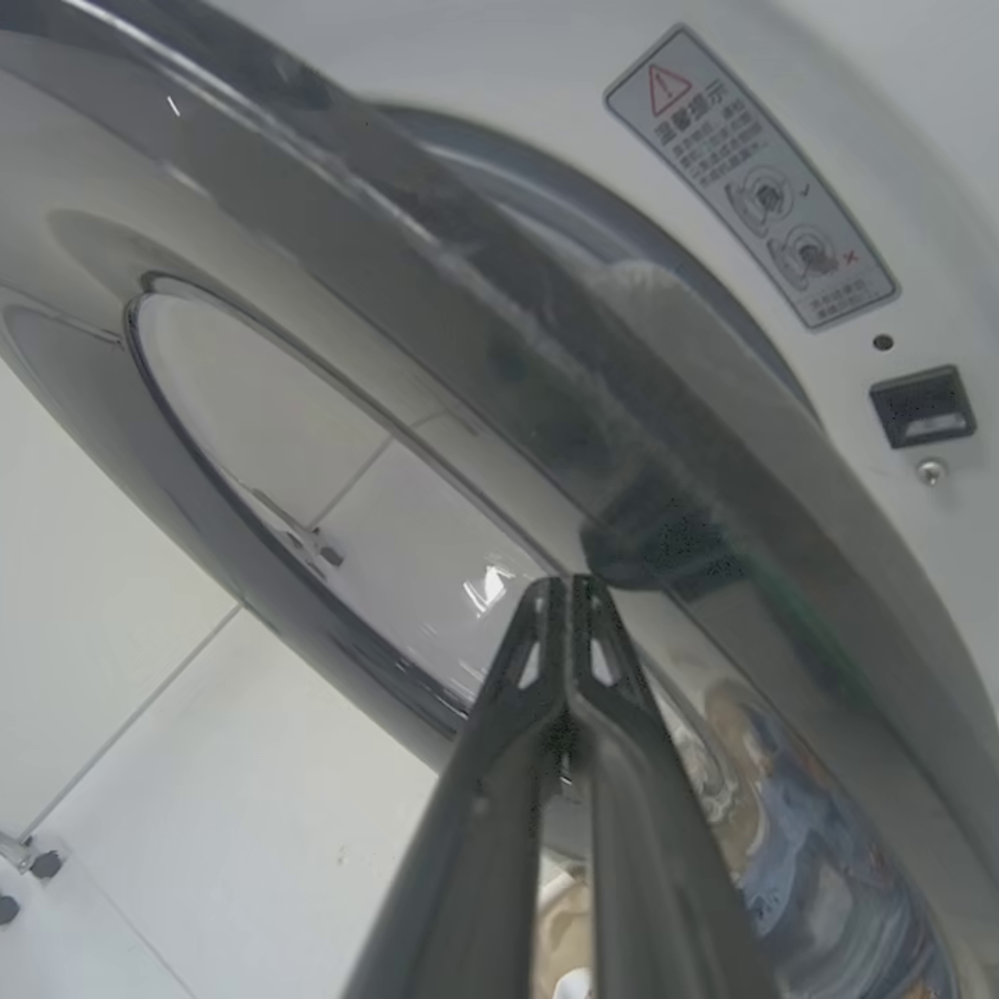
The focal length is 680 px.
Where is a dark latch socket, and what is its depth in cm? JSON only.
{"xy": [921, 408], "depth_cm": 17.5}
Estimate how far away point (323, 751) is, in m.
1.222
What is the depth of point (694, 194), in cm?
17.3
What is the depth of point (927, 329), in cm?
15.9
